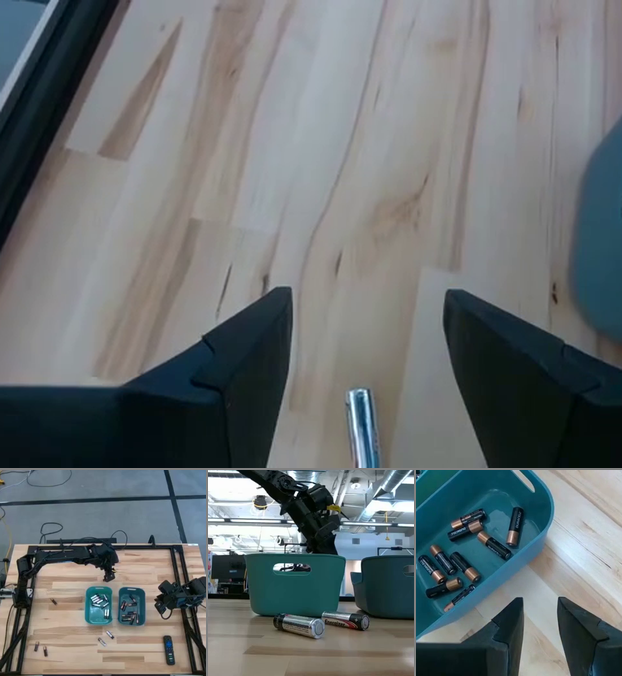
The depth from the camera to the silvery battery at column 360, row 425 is 20 centimeters.
